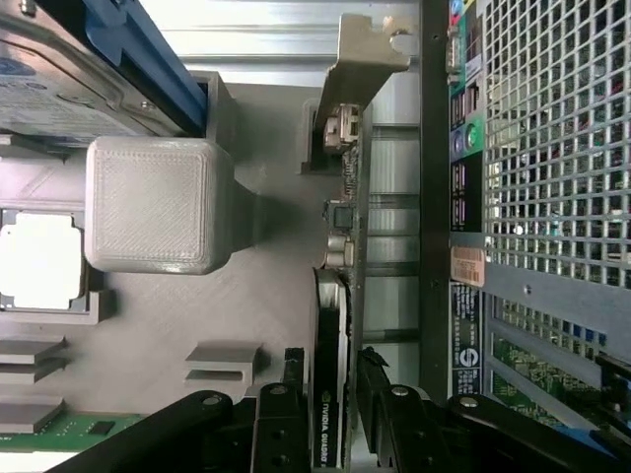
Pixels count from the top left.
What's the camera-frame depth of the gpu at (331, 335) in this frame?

Depth: 133 mm.

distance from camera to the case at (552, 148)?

The depth is 124 mm.

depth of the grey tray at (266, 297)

It's 221 mm away.

